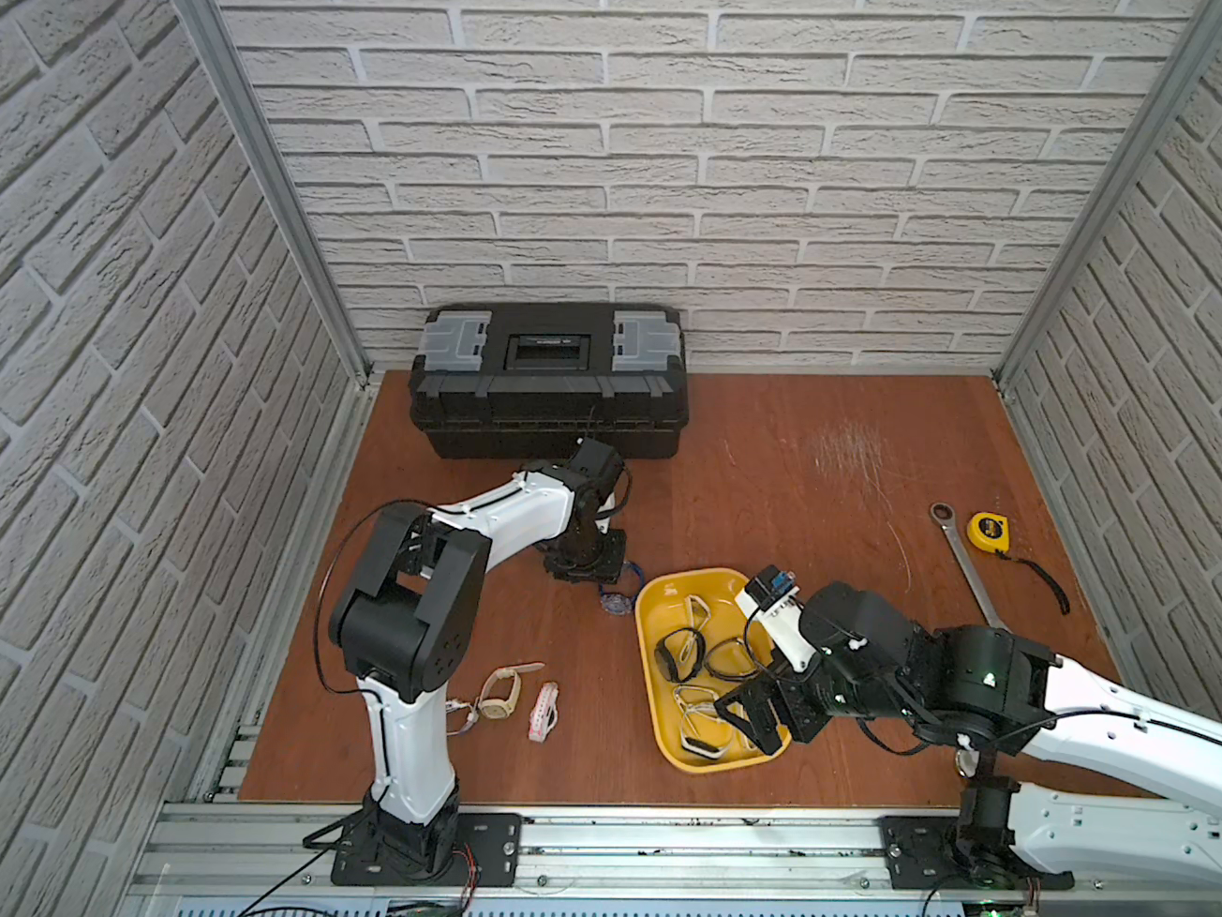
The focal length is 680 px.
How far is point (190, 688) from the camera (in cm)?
82.5
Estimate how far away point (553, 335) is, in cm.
103.2
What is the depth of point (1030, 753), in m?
0.489
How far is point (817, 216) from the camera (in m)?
1.037
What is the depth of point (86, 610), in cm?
66.5
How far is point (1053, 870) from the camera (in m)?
0.625
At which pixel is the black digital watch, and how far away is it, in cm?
(678, 653), 88.6 cm
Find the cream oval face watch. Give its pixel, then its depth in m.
(691, 744), 0.814 m
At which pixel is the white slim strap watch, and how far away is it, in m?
(699, 613), 0.911 m
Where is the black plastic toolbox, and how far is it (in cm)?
(487, 381), 97.7 cm
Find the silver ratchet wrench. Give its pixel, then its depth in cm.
(943, 513), 104.1 cm
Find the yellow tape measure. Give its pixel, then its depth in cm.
(990, 533), 99.6 cm
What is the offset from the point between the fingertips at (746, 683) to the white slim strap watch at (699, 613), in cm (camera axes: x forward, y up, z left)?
20.5, 2.0, 3.4
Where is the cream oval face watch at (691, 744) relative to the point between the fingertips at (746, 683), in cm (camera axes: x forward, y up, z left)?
10.9, -11.3, 5.1
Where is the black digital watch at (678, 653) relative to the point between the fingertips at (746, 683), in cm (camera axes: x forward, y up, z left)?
18.1, -2.5, 6.3
